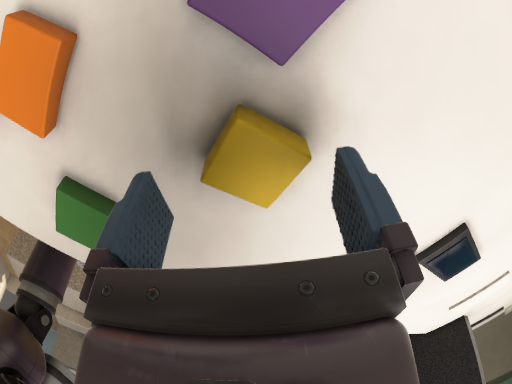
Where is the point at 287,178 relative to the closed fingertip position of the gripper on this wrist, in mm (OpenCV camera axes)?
(25, -5, 17)

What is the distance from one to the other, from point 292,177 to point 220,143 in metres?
0.05

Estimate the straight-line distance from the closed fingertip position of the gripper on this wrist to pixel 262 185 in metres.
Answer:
0.02

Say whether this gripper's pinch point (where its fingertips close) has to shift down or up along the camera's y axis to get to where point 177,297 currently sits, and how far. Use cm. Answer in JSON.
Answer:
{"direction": "down", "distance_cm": 3.2}

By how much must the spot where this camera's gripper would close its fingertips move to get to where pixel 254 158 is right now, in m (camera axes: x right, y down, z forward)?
(0.005, -0.016, 0.007)

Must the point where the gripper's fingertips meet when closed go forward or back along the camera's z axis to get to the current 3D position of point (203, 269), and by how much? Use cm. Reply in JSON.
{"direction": "back", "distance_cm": 6.3}

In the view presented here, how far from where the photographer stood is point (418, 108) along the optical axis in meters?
0.14

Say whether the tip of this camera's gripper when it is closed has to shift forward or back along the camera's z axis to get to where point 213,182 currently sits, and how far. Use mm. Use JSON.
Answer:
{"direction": "forward", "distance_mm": 19}

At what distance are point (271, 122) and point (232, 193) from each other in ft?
0.17

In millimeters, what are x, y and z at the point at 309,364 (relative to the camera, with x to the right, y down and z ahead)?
(12, 38, 45)

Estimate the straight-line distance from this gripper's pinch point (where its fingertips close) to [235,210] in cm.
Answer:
7.2

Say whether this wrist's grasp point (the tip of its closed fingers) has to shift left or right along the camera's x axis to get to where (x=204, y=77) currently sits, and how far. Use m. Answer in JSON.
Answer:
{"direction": "left", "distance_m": 0.023}

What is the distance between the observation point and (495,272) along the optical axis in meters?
0.39

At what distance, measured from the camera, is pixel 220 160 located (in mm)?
139

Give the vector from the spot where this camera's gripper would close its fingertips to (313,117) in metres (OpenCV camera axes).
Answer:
(0.041, -0.042, 0.013)

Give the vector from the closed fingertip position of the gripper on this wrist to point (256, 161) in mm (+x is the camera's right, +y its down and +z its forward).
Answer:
(6, -14, 8)

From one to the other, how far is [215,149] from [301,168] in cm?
5.1

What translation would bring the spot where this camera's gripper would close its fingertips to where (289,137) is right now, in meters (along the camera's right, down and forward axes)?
(0.025, -0.028, 0.009)

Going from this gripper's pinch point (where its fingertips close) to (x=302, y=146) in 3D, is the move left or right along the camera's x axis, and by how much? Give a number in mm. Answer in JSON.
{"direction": "right", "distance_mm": 33}

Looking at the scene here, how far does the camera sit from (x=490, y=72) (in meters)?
0.11
